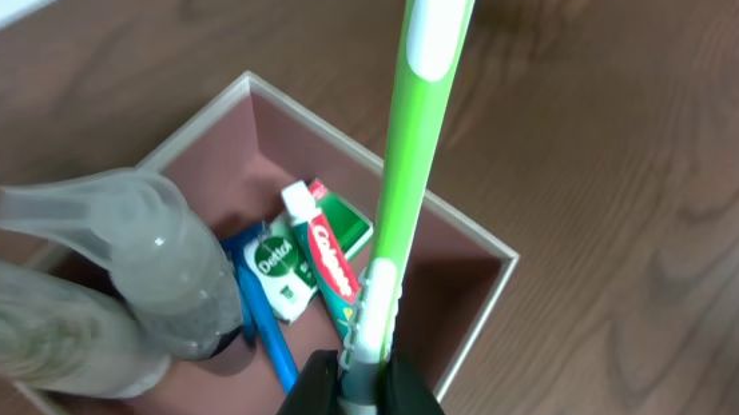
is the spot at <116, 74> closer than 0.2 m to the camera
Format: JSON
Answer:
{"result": false}
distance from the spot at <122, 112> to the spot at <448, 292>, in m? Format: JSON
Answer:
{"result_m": 0.287}
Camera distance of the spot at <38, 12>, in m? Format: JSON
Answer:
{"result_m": 0.365}
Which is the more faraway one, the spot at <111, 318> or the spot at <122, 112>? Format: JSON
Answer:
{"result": "spot at <122, 112>"}
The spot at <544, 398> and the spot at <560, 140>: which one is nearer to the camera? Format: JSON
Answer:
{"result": "spot at <544, 398>"}
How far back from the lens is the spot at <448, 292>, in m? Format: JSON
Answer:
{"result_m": 0.304}
